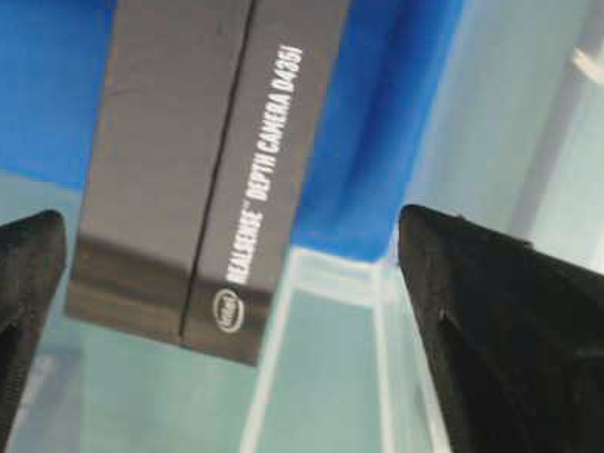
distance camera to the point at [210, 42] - 22.4 cm
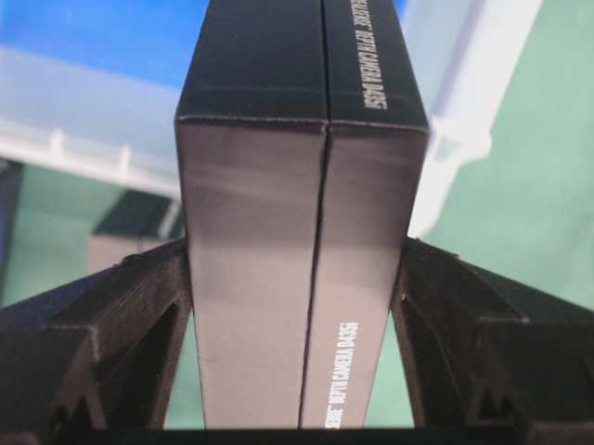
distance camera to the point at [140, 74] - 38.1 cm
